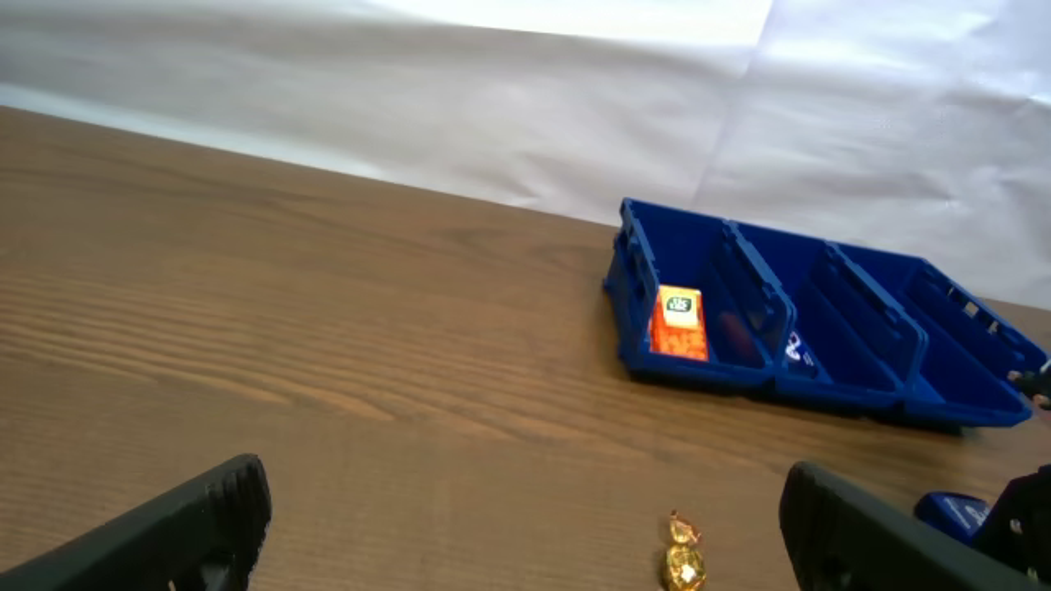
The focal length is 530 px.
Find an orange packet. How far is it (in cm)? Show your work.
Location: (677, 334)
Edges: (651, 323), (703, 323)
Span in the image = 703 − 651 = 52 px
Physical span ≈ 3.9 cm
Distance = focal length × physical span / span in the image = 530 × 3.9 / 52 = 39.8 cm
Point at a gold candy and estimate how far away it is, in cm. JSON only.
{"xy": [683, 563], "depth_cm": 26.1}
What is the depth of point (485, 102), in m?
0.545
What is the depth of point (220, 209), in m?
0.487
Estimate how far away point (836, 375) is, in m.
0.429
